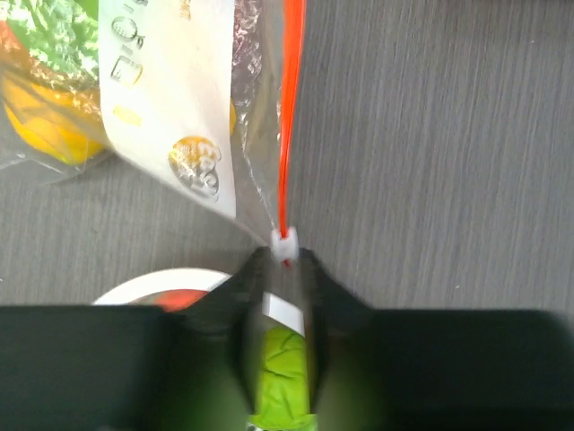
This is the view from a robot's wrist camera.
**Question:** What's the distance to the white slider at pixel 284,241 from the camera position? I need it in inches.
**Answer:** 5.3 in.

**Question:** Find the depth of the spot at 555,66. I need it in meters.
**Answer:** 0.340 m.

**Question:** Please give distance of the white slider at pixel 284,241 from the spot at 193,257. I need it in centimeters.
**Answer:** 16.2 cm.

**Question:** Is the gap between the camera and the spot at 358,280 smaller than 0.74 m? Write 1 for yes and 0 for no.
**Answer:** 1

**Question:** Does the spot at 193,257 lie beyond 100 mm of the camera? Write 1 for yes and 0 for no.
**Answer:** 1

